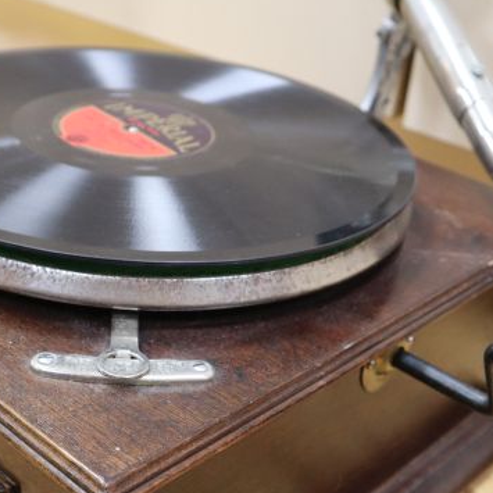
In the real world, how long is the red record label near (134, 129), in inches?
It's 3.1 in long.
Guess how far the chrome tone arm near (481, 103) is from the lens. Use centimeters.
Estimated at 70.1 cm.
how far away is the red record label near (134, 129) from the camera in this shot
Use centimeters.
66.0 cm, roughly.
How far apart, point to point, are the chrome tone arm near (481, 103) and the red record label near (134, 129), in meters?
It comes to 0.187 m.
